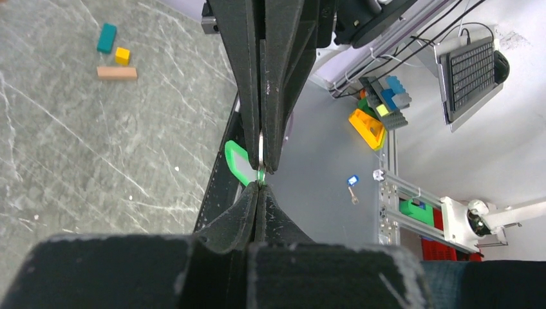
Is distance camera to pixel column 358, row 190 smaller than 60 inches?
Yes.
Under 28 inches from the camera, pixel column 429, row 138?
No.
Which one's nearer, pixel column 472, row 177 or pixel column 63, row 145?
Pixel column 63, row 145.
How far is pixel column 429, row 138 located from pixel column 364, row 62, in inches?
29.2 inches.
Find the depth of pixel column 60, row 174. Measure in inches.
19.4 inches.
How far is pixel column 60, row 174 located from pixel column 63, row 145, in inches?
2.3 inches.
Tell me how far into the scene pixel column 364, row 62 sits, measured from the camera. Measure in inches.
31.6 inches.
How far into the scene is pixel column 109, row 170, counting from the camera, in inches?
21.0 inches.
